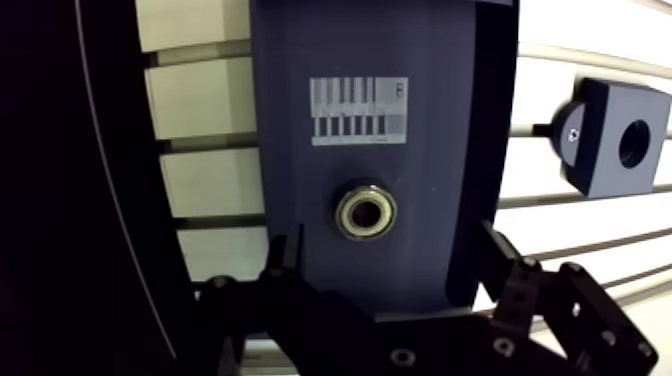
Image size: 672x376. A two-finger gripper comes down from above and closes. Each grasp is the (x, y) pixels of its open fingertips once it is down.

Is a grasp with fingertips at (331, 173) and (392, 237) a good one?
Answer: Yes

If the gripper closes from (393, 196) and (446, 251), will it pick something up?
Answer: No

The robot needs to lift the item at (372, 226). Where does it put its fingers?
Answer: [[317, 223], [410, 191]]

